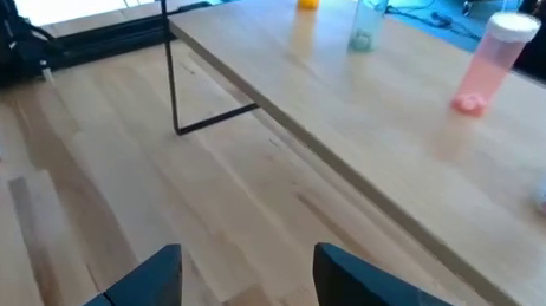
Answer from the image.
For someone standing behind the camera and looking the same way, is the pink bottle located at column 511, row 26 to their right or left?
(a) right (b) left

a

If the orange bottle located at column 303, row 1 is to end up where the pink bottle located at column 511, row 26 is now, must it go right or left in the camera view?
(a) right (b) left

a

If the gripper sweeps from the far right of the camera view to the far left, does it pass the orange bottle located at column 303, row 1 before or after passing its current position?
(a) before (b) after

a

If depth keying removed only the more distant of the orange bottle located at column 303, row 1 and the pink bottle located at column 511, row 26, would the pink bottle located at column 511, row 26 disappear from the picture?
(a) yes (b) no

b

